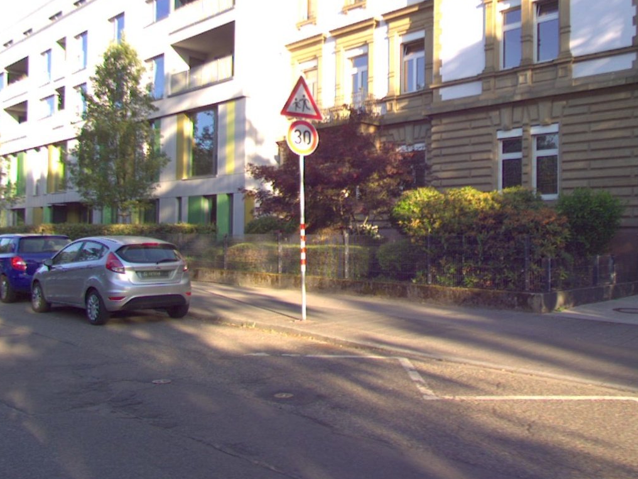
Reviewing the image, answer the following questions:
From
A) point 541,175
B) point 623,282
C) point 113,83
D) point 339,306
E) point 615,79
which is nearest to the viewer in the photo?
point 339,306

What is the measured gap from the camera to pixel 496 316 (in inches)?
440

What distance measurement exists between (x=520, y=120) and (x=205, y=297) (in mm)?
9922

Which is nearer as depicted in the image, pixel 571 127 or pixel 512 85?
pixel 571 127

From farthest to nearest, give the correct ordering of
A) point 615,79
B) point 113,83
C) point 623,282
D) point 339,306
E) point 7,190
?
point 7,190
point 113,83
point 615,79
point 623,282
point 339,306

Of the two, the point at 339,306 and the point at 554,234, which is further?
the point at 339,306

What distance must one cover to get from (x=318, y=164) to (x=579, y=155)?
7.03 m

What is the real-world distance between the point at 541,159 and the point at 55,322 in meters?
13.2

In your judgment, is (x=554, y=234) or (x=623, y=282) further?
(x=623, y=282)

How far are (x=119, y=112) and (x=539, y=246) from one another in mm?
20542

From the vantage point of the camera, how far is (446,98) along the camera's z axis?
1943 cm

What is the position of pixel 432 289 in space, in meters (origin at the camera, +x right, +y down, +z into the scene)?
(2.40, 1.02, 12.97)

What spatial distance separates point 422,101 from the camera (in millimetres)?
20612

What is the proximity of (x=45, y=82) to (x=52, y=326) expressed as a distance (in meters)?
34.7

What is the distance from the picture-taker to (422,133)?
67.9ft

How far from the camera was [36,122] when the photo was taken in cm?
4173

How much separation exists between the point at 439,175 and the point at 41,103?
31.1m

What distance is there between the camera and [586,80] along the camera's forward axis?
15.9 metres

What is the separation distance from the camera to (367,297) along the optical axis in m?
14.4

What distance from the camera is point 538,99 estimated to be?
1686 cm

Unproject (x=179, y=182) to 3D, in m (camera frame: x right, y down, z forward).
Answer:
(-6.18, -2.51, 29.00)

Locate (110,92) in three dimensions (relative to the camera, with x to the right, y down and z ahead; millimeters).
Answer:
(-8627, -5989, 27172)

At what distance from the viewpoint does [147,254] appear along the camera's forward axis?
1115cm
